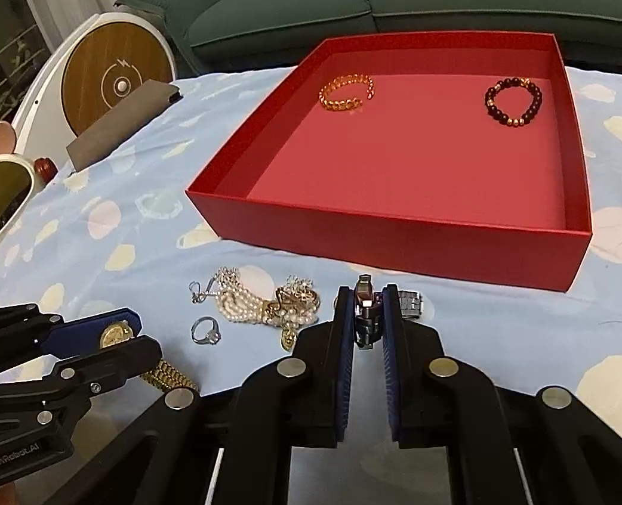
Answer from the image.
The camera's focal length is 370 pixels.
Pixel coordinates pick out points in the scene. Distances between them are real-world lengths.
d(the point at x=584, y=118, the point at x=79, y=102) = 1226 mm
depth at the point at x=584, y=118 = 222 mm
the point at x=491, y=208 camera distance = 207 mm
